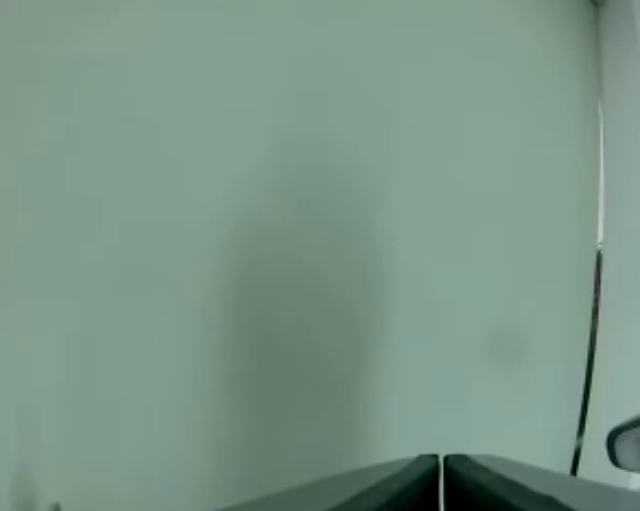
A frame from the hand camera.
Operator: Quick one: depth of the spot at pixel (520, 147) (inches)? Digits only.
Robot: 27.1
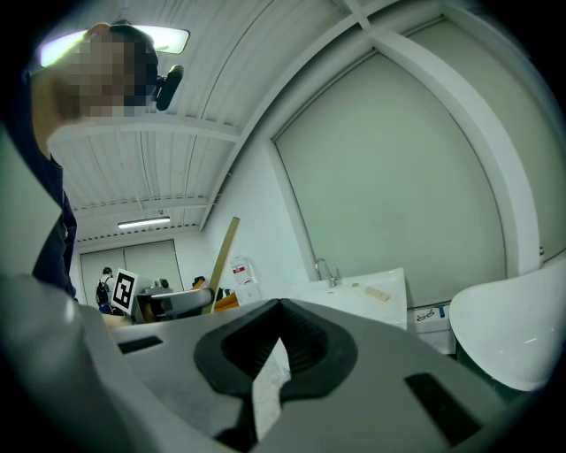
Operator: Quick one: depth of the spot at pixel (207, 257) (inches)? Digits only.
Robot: 154.2
